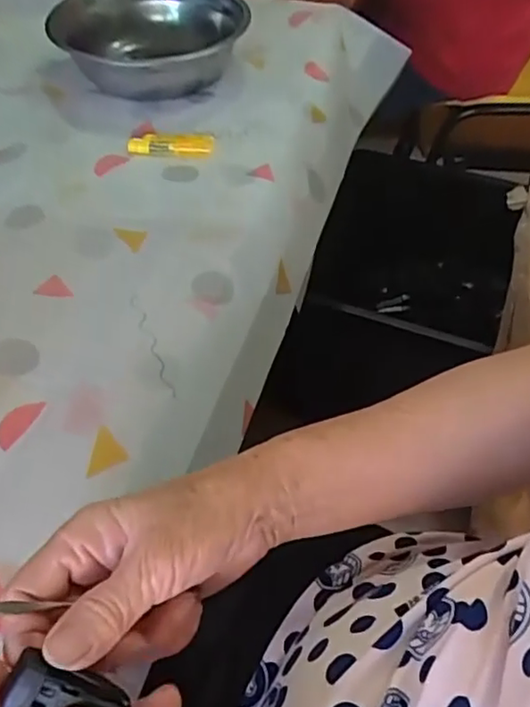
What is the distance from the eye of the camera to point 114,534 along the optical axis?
25.7 centimetres

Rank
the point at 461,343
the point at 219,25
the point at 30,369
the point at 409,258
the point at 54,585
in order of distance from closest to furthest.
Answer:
the point at 54,585
the point at 30,369
the point at 219,25
the point at 461,343
the point at 409,258

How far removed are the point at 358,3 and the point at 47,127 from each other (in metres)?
0.519

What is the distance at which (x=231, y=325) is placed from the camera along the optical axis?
44.2 centimetres

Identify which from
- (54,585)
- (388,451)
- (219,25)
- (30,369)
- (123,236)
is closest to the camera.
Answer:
(54,585)

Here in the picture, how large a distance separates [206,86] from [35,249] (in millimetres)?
287

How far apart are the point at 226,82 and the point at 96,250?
280 millimetres

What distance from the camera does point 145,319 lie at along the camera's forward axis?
0.423 meters

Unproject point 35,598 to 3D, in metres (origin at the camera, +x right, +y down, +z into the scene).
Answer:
(-0.095, 0.102, 0.243)

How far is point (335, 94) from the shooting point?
0.688m

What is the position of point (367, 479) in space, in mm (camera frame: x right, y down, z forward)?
(53, 66, 308)

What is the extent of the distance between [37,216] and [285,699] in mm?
399

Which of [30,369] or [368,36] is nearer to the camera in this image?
[30,369]

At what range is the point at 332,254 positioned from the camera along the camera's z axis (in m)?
1.050

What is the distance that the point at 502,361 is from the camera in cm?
35.1

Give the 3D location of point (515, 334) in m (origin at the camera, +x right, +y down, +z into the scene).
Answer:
(0.275, -0.020, 0.655)

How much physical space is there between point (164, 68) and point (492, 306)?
69.2 centimetres

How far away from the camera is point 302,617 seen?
365 millimetres

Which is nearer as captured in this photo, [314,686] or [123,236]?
[314,686]

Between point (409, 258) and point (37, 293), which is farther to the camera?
point (409, 258)

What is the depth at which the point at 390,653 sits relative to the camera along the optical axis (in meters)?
0.258

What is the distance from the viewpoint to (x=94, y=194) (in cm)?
52.0

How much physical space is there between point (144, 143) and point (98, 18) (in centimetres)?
20.2
